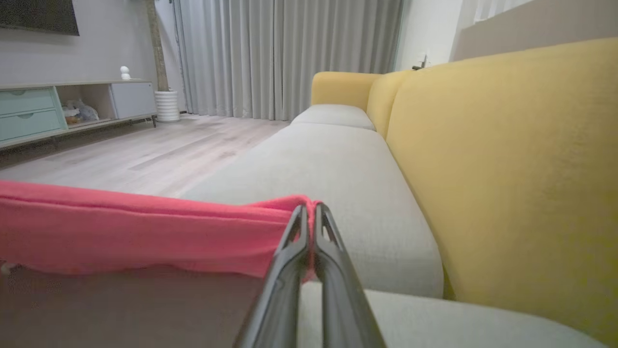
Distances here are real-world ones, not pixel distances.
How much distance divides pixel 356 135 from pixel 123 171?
1.44 metres

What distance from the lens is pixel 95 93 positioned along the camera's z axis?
6.732ft

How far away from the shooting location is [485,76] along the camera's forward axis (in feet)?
1.51

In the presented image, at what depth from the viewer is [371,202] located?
0.50m

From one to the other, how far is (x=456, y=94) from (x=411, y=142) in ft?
0.92

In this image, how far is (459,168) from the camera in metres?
0.47

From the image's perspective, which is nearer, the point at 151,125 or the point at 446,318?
the point at 446,318

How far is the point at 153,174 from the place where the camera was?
1451mm

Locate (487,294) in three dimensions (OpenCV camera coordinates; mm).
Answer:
(290, 165, 377)

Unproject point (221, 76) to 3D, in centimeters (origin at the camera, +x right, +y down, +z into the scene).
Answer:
(-122.4, -162.7, 329.4)

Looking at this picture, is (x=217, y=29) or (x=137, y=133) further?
(x=217, y=29)

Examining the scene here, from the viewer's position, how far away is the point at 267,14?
9.566 ft

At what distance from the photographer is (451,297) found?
44.3 centimetres

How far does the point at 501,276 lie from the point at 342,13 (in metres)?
3.35

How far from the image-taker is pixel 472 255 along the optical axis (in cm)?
40.3

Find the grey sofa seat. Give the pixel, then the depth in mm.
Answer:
(333, 165), 664 mm

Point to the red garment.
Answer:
[145,232]

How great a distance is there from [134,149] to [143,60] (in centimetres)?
151.3

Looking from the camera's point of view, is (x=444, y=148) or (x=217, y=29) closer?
(x=444, y=148)
